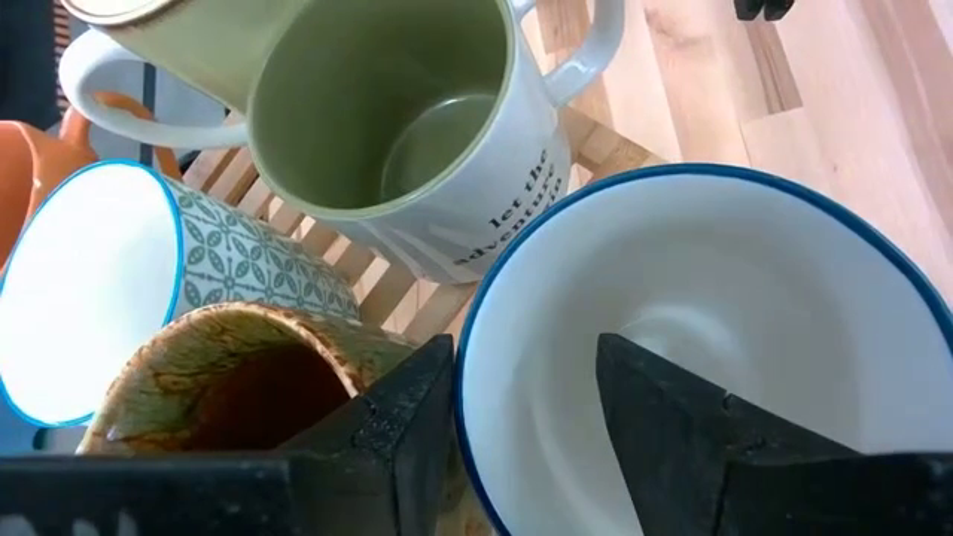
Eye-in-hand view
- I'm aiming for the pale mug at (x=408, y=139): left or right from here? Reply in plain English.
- That's left.
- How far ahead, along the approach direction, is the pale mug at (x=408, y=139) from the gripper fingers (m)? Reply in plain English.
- Around 0.134 metres to go.
